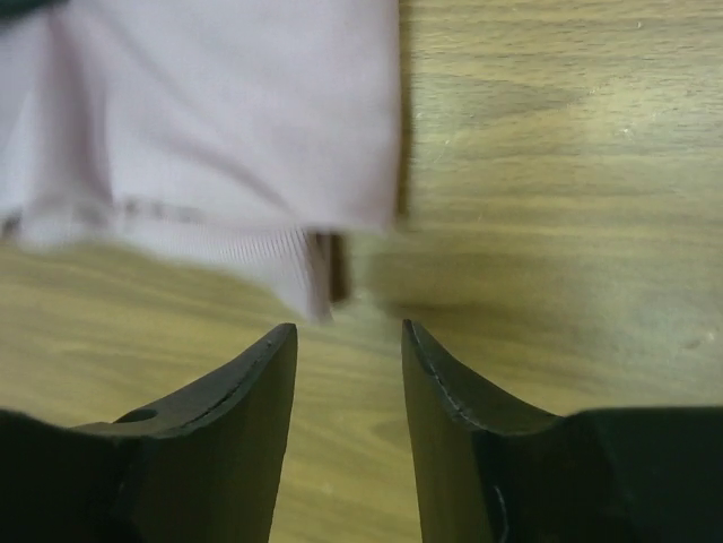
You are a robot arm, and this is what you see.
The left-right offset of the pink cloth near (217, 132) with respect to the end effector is 5.3 cm to the left.
